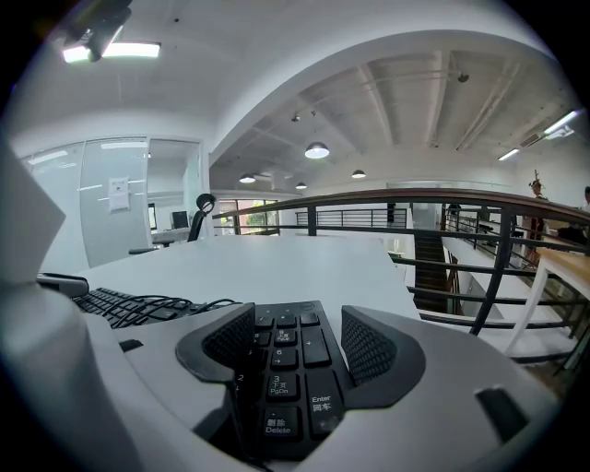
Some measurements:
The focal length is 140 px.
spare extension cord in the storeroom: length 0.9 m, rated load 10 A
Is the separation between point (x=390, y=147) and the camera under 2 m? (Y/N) N
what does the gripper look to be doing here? Reaching for or gripping a keyboard
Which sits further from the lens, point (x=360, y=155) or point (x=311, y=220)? point (x=360, y=155)
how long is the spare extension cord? The spare extension cord is 0.9 m long.
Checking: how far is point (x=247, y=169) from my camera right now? ~5.16 m
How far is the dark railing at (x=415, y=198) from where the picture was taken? ~0.56 m
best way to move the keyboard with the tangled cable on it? Clear the cable first, then lift gently
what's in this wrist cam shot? A gripper is over a black keyboard on a white table, with another keyboard and cables to the left, and a dark railing and stairs in a bright office behind.
